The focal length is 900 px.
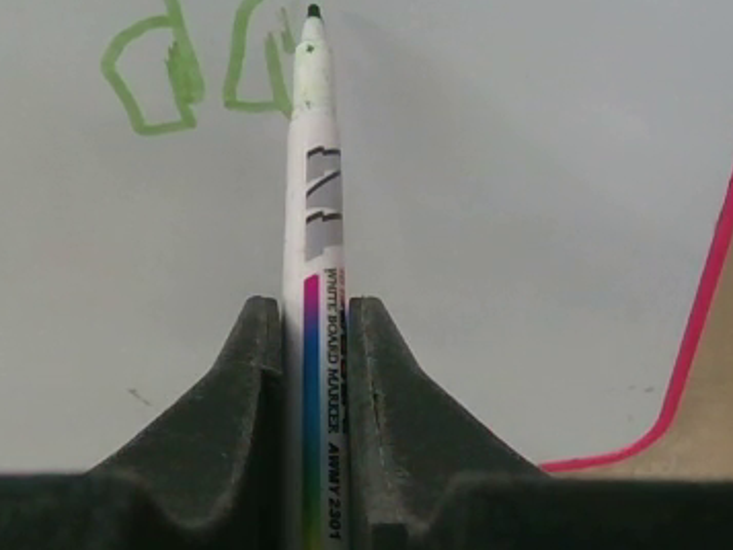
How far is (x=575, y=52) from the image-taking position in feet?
0.713

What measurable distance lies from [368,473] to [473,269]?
18.5 cm

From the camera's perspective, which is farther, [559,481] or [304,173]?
[304,173]

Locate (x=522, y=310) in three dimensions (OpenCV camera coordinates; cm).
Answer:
(4.7, 1.1, 27.6)

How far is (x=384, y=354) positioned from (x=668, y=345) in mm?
206

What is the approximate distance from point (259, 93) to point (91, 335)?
0.310 feet

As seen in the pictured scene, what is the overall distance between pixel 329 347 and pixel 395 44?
4.37 inches

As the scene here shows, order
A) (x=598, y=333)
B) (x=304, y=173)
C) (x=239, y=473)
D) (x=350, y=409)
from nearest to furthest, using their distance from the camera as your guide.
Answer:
1. (x=239, y=473)
2. (x=350, y=409)
3. (x=304, y=173)
4. (x=598, y=333)

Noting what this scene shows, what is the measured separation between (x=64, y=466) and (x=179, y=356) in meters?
0.065

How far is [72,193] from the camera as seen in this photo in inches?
8.86

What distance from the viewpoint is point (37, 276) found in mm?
242

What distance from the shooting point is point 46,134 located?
0.212m

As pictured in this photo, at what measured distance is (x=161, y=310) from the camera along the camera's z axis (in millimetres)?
256

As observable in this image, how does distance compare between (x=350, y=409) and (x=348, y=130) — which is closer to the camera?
(x=350, y=409)

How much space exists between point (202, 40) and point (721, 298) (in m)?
0.268

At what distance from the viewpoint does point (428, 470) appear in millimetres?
81

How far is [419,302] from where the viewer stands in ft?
0.880

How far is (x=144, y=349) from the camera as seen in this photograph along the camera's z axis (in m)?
0.266

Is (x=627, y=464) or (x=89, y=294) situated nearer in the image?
(x=89, y=294)

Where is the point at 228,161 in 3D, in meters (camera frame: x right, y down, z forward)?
(-0.035, -0.029, 0.225)

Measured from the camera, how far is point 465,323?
0.276 meters

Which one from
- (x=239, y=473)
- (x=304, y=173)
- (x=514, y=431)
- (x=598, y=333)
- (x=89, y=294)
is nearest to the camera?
(x=239, y=473)

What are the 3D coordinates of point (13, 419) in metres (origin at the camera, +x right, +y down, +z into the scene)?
(-0.112, 0.046, 0.279)
